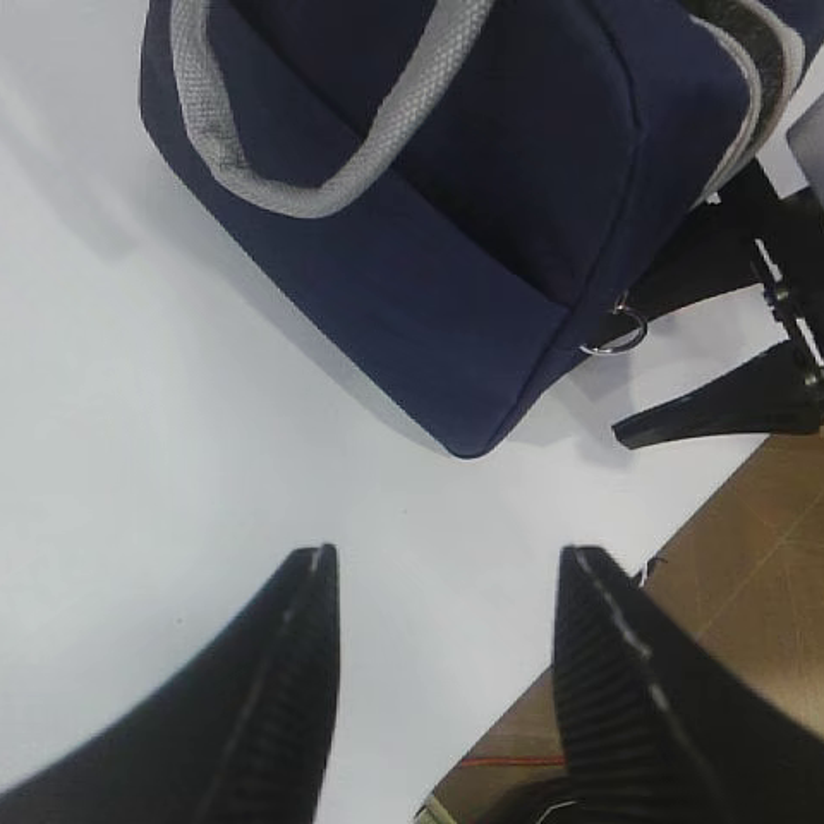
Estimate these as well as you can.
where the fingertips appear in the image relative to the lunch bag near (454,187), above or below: below
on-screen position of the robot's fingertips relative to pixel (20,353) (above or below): below
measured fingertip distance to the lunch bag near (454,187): 17.1 centimeters
